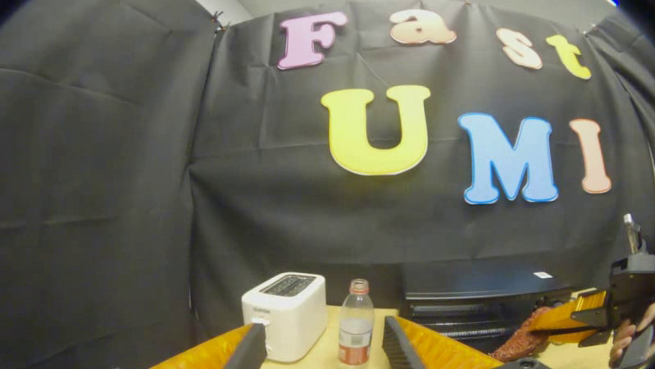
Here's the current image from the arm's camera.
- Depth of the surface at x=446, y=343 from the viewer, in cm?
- 9.6 centimeters
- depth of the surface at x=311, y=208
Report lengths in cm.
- 82.3 centimeters
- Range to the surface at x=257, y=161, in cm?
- 86.2 centimeters
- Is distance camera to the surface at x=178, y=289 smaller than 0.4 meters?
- no
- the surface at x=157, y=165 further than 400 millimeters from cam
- yes
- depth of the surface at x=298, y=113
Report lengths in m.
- 0.889 meters
